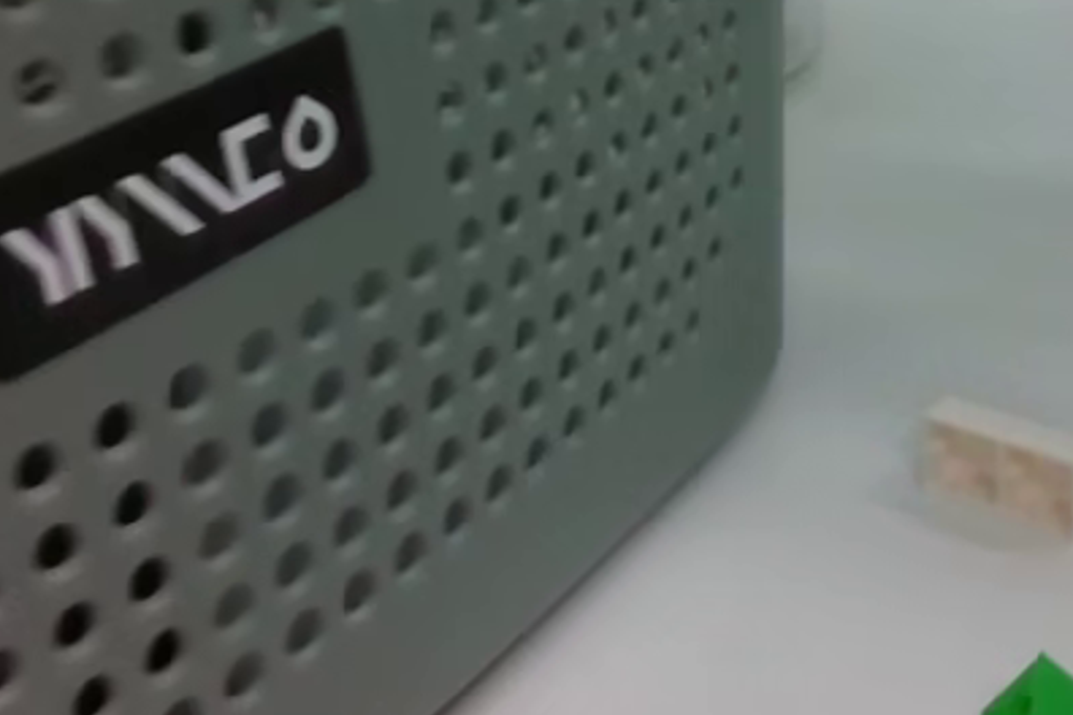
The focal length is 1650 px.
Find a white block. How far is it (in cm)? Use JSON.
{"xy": [1020, 469], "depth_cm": 30.0}
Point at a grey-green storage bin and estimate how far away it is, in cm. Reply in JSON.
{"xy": [302, 36], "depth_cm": 20.1}
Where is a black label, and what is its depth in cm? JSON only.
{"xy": [69, 242], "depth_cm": 17.7}
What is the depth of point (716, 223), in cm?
29.8
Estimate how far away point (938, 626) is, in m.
0.275
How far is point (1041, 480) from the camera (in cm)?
29.7
